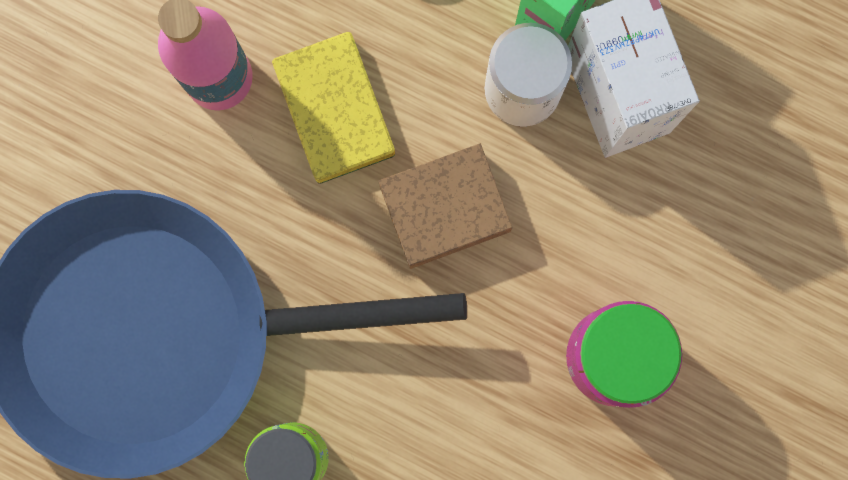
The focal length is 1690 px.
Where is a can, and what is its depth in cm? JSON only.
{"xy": [527, 74], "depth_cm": 134.4}
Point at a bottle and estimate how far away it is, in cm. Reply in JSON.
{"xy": [203, 55], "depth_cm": 129.8}
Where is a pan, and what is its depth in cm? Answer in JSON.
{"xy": [145, 332], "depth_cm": 144.5}
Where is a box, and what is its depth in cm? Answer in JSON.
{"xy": [630, 73], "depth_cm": 129.9}
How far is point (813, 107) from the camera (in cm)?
146.4
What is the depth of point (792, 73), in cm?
146.7
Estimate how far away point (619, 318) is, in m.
1.329
